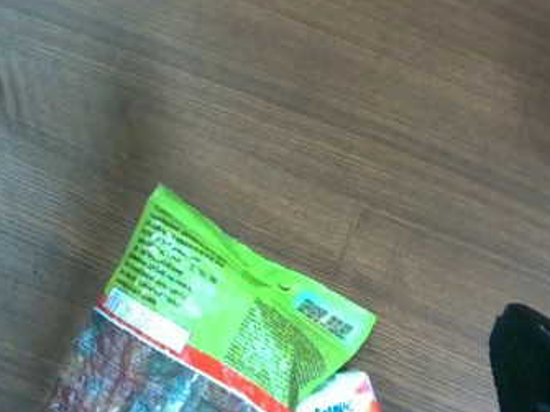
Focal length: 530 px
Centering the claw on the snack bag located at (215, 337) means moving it 0.6 centimetres left and 13.3 centimetres down.
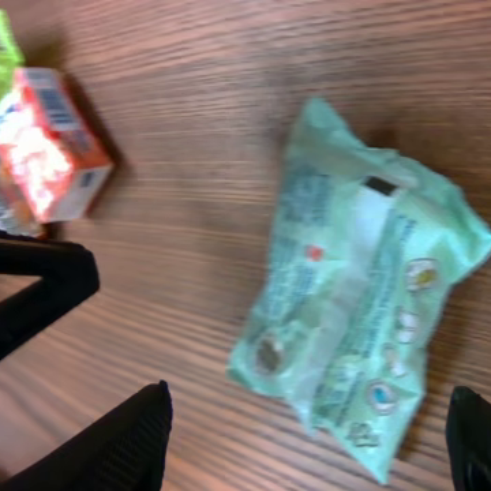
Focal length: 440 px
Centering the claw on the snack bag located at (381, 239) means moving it 2.2 centimetres right and 1.7 centimetres up.
